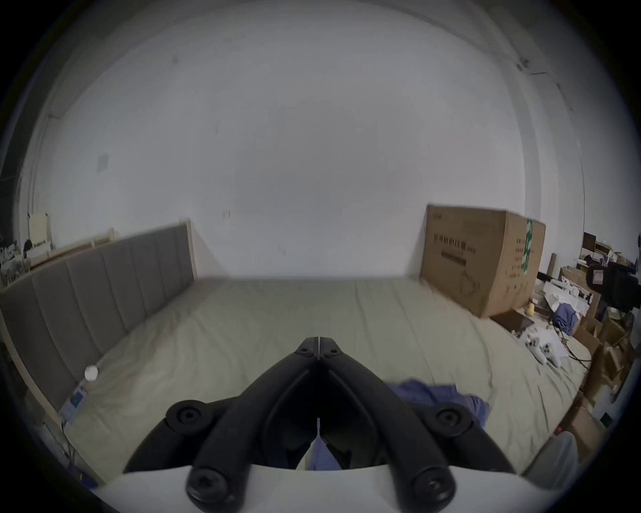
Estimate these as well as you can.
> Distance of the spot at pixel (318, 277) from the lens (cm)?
114.0
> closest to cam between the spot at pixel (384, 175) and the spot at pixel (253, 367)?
spot at pixel (253, 367)
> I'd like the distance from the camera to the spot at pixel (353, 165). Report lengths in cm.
99.4
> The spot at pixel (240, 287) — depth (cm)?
95.4
